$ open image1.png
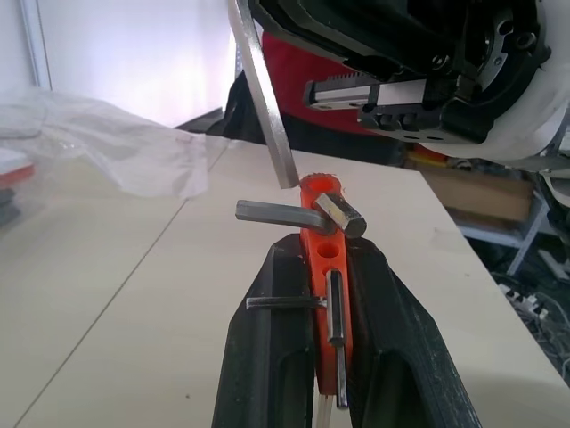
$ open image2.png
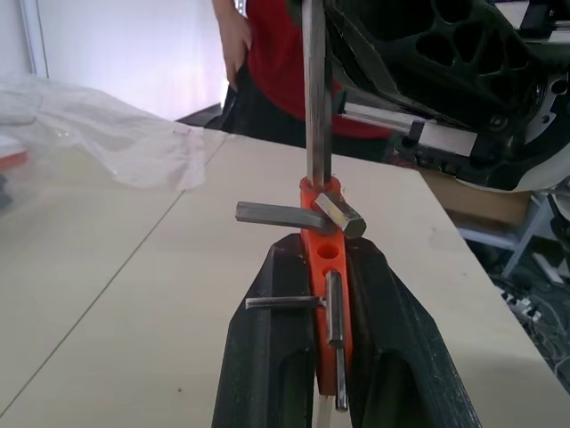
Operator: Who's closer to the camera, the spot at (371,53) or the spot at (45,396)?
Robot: The spot at (371,53).
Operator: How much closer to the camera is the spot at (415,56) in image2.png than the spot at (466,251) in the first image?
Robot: 37 cm.
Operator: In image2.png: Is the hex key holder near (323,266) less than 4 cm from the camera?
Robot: No.
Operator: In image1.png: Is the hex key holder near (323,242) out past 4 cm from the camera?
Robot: Yes.
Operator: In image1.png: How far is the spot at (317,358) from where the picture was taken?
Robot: 6 cm.
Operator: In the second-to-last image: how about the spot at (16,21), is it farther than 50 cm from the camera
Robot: Yes.
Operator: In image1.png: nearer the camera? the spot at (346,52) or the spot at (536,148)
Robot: The spot at (346,52).
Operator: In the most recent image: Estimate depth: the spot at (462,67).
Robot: 8 cm.
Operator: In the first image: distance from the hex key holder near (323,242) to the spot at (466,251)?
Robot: 43 cm.
